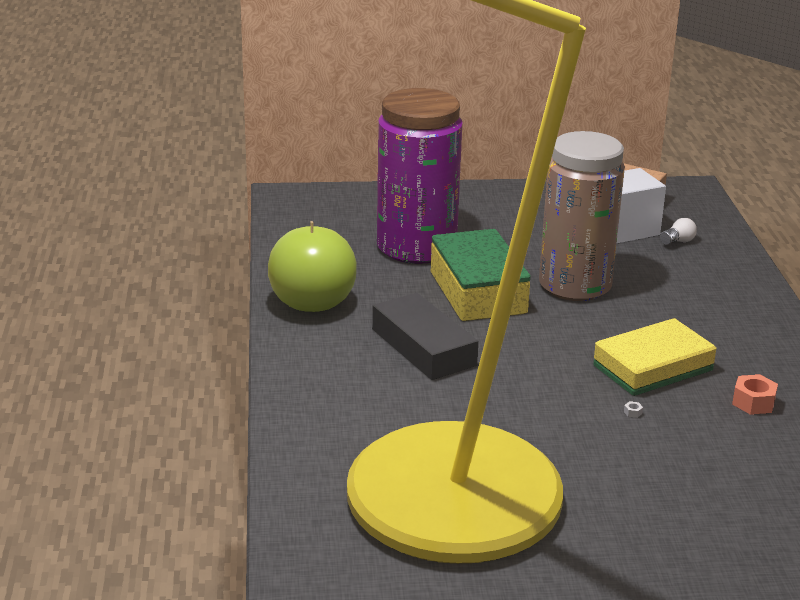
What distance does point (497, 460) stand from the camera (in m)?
1.043

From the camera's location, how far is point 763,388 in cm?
115.1

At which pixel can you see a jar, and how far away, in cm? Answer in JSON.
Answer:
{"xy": [581, 215], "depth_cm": 124.5}

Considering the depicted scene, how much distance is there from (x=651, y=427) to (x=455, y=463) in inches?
7.55

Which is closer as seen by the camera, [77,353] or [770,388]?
[770,388]

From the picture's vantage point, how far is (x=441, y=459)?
1042mm

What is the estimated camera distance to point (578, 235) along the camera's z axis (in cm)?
125.5

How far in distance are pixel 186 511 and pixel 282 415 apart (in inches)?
48.97

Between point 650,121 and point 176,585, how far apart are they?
1008mm

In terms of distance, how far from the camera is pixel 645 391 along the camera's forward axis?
1.159 m

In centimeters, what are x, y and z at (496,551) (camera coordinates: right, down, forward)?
(6.6, 17.2, 96.1)

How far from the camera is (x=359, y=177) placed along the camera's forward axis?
1.782 meters

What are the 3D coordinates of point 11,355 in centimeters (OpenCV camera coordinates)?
(-75.4, 10.8, 272.1)

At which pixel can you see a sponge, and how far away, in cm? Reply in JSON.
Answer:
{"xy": [474, 272], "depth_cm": 125.5}

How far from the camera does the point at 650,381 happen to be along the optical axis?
3.796 feet

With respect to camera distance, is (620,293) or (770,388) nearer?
(770,388)

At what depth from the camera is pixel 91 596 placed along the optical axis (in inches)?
83.66

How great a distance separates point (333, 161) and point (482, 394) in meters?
0.836

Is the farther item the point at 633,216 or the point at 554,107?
the point at 633,216
